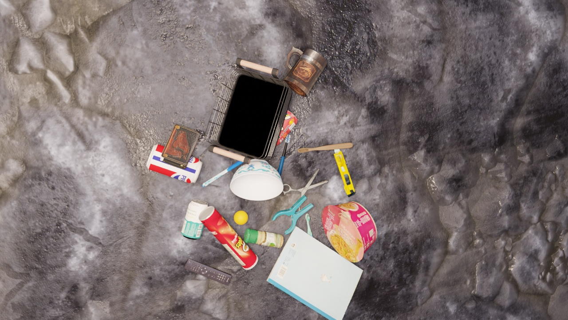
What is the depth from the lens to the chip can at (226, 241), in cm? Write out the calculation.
Opposite edges: (203, 210), (254, 266)
Physical size parallel to the image plane ≈ 21.0 cm
Apparent size = √((254 − 203)² + (266 − 210)²) = 76 px
Focal length ≈ 410 px
Distance = focal length × physical size ÷ apparent size = 410 × 21.0 ÷ 76 = 113.3 cm
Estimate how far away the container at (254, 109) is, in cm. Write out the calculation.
Opposite edges: (262, 65), (234, 152)
Physical size parallel to the image plane ≈ 23.8 cm
Apparent size = √((262 − 234)² + (152 − 65)²) = 91 px
Distance = focal length × physical size ÷ apparent size = 410 × 23.8 ÷ 91 = 107.2 cm
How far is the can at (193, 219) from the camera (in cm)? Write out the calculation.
Opposite edges: (200, 200), (189, 238)
Physical size parallel to the image plane ≈ 10.9 cm
Apparent size = √((200 − 189)² + (238 − 200)²) = 40 px
Distance = focal length × physical size ÷ apparent size = 410 × 10.9 ÷ 40 = 111.7 cm
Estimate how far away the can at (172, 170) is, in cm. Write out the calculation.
Opposite edges: (149, 155), (199, 173)
Physical size parallel to the image plane ≈ 14.2 cm
Apparent size = √((199 − 149)² + (173 − 155)²) = 53 px
Distance = focal length × physical size ÷ apparent size = 410 × 14.2 ÷ 53 = 109.8 cm
